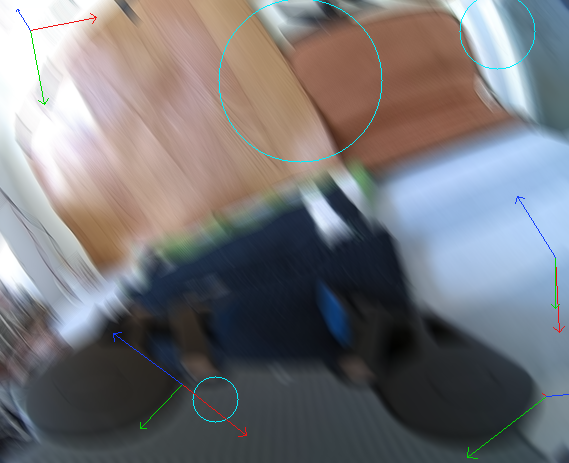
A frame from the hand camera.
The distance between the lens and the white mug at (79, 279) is 548 millimeters.
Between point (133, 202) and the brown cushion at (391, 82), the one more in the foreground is the brown cushion at (391, 82).
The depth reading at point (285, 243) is 209 millimeters.
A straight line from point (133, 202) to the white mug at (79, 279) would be 299 millimeters long.
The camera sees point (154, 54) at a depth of 386 millimeters.
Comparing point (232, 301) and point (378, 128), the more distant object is point (378, 128).
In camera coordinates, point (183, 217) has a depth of 486 millimeters.
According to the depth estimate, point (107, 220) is 531 millimeters from the camera.
